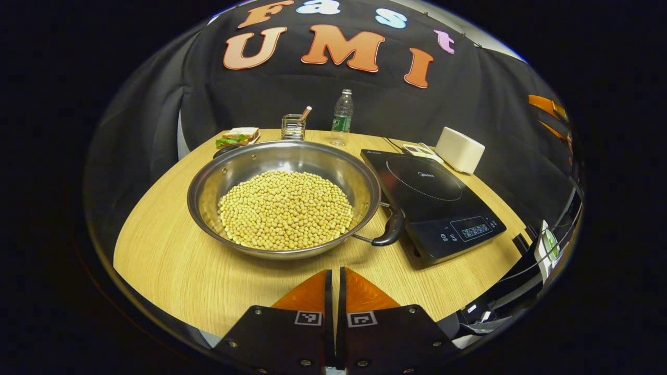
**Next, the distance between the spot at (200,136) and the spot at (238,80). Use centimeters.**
39.7 centimeters

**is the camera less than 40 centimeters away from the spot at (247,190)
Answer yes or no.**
yes

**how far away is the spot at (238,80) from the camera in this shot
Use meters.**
0.547 meters

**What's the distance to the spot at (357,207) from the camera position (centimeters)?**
25.7 centimeters

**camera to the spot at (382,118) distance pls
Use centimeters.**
77.2 centimeters

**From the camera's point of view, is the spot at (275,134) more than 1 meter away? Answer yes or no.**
no

